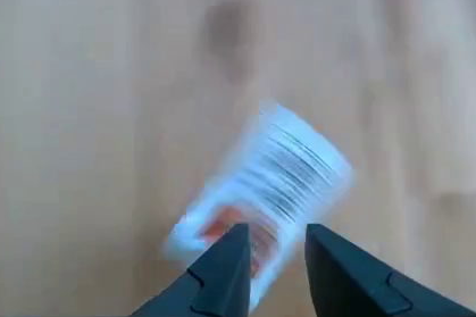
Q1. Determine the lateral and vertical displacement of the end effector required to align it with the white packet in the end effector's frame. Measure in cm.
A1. right: 0.4 centimetres and up: 1.1 centimetres

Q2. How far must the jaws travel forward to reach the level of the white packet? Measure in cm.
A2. 2.6 centimetres

